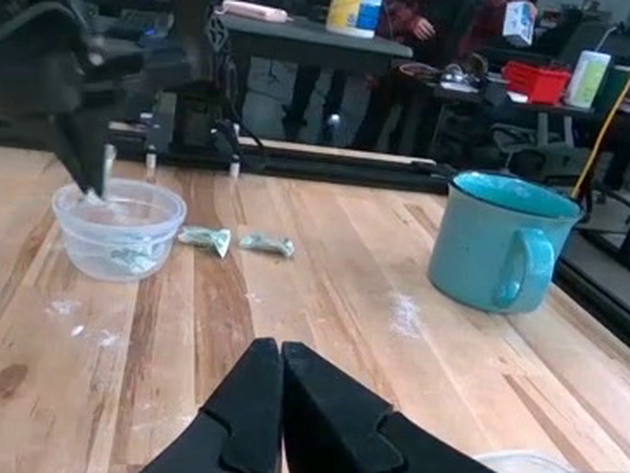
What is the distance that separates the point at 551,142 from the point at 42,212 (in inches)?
132.72

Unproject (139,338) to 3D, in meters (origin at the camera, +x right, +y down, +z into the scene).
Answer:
(-0.120, 0.069, 0.367)

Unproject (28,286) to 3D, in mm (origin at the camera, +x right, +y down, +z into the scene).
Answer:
(-214, 37, 392)

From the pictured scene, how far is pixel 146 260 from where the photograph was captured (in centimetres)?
43.0

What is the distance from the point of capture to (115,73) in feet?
1.12

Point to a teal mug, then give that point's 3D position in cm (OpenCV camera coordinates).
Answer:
[507, 241], at (15.1, 0.5, 47.9)

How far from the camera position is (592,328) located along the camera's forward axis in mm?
525

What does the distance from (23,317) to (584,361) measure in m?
0.42

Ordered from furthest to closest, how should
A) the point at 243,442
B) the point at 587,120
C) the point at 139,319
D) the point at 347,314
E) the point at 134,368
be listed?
the point at 587,120 → the point at 347,314 → the point at 139,319 → the point at 134,368 → the point at 243,442

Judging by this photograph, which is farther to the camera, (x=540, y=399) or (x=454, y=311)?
(x=454, y=311)

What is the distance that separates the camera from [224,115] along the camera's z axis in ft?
2.43

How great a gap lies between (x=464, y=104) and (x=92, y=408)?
8.741ft

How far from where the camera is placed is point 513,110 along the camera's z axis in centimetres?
259.0

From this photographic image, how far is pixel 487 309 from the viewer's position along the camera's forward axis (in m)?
0.51

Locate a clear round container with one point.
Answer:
(118, 227)

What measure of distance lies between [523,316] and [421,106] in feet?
8.12

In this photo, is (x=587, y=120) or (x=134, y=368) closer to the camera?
(x=134, y=368)

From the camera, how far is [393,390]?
1.246 ft

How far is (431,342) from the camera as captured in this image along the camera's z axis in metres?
0.45
